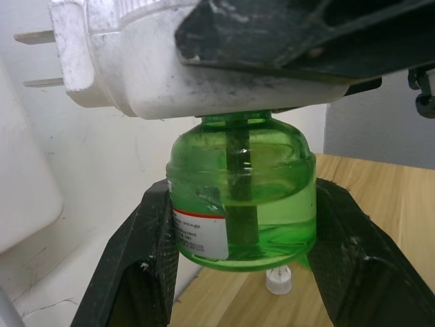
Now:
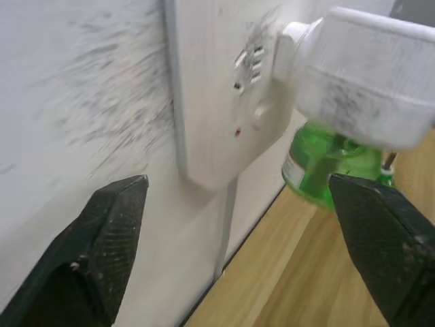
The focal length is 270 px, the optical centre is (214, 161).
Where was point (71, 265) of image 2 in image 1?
on the gripper
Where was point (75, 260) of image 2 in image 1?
on the gripper
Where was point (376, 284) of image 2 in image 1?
on the gripper
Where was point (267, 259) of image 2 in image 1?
out of view
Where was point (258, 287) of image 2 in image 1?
out of view
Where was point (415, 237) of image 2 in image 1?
on the gripper
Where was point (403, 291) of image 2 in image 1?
on the gripper
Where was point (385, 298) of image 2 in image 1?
on the gripper
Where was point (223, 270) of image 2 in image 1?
out of view
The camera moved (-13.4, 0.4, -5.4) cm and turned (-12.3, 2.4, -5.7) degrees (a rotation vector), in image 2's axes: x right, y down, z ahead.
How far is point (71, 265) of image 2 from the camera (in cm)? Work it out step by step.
In image 1: it moves with the camera, so can't triangulate
Estimated depth ≈ 5.7 cm
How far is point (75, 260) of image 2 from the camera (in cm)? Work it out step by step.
In image 1: it moves with the camera, so can't triangulate
Estimated depth ≈ 5.7 cm
